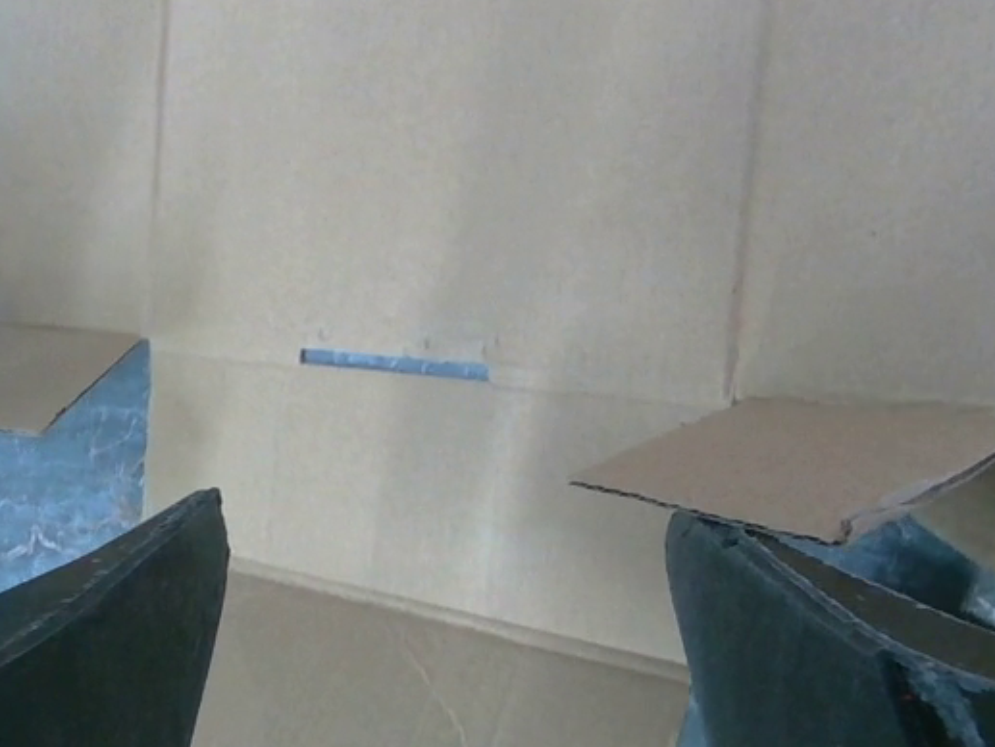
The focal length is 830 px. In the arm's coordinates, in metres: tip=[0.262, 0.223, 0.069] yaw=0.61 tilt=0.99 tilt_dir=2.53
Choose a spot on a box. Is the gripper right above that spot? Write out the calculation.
Box: at (693, 180)
Spot straight below the gripper: (559, 485)
Error right in the picture ≈ 0.033 m
Error up in the picture ≈ 0.071 m
Picture right, in the arm's axes = (cos(yaw), sin(yaw)) = (cos(0.61), sin(0.61)) = (0.820, 0.573)
Picture up, in the arm's axes = (-sin(yaw), cos(yaw)) = (-0.573, 0.820)
Move = error right × picture right + error up × picture up = 0.033 × (0.820, 0.573) + 0.071 × (-0.573, 0.820) = (-0.014, 0.077) m
Target = tip + move = (0.262, 0.223) + (-0.014, 0.077) = (0.248, 0.300) m
Length of the move = √((-0.014)² + 0.077²) = 0.078 m
Lined up (within 0.02 m)? 0.078 ≥ 0.02, so no
